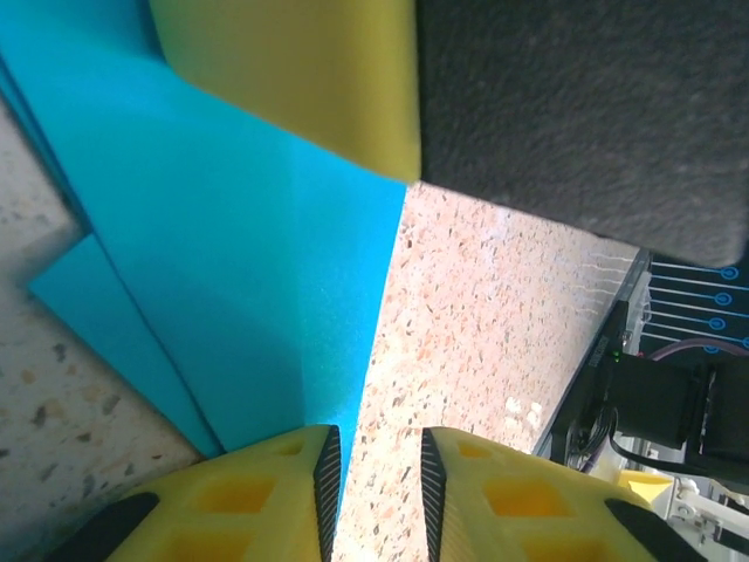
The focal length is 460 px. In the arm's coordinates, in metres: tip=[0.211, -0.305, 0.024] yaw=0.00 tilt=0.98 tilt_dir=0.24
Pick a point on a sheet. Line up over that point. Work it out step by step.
Sheet: pixel (235, 269)
Where the gripper would land: (326, 423)
Gap right in the image: about -0.020 m
Gap up in the image: about 0.039 m
Image right, in the arm's axes = (cos(yaw), sin(yaw)) = (cos(0.00), sin(0.00)) = (1.000, 0.000)
Image up, in the arm's axes = (-sin(yaw), cos(yaw)) = (0.000, 1.000)
Move = gap right * image right + gap up * image up = -0.020 * (1.000, 0.000) + 0.039 * (0.000, 1.000) = (-0.020, 0.039) m
Target = tip + move = (0.211, -0.305) + (-0.020, 0.039) = (0.191, -0.266) m
Length of the move = sqrt((-0.020)^2 + 0.039^2) = 0.044 m
Lined up already (within 0.02 m)? 0.044 >= 0.02, so no
